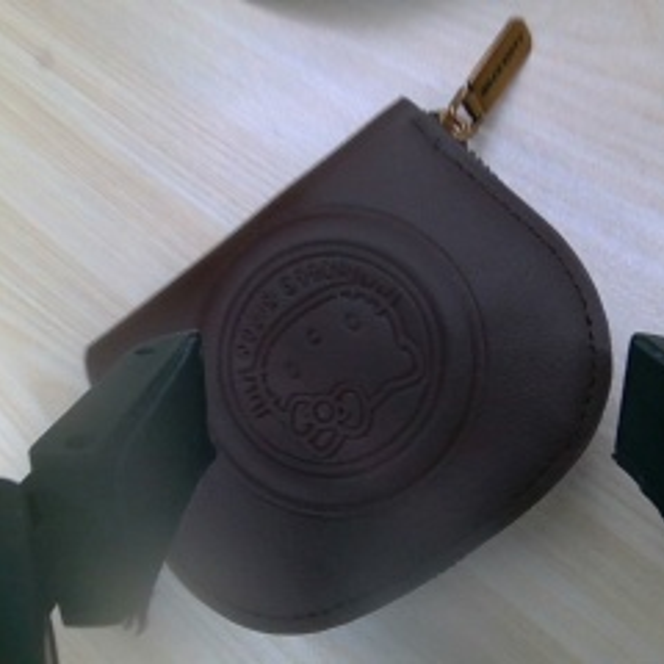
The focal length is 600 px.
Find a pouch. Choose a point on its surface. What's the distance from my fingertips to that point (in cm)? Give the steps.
Where the fingertips would meet: pixel (406, 366), depth ≈ 11.2 cm
Pouch: pixel (383, 374), depth ≈ 12.3 cm
Ahead = object depth - fingertip depth = 12.3 - 11.2 = 1.1 cm
Right of the fingertips ≈ -0.4 cm
Down from the fingertips ≈ 0.2 cm
Straight-line distance = √(ahead² + right² + down²) = √(1.1² + (-0.4)² + 0.2²) = 1.2 cm
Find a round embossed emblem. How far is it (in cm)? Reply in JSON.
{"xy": [333, 361], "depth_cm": 12.6}
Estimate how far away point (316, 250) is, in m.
0.128
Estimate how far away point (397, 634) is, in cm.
14.6
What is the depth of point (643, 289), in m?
0.137
